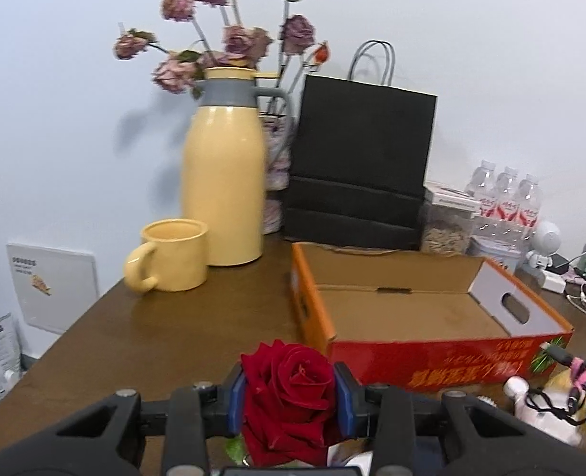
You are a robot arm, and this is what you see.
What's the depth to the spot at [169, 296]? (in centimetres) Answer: Around 45.2 centimetres.
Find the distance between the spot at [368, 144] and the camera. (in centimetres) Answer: Around 63.4 centimetres.
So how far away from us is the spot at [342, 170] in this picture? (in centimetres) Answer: Around 65.5 centimetres.
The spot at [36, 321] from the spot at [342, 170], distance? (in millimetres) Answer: Around 1162 millimetres.
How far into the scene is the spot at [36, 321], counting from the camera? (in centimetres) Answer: Around 102.1 centimetres.
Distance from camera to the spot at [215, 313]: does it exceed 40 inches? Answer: No.
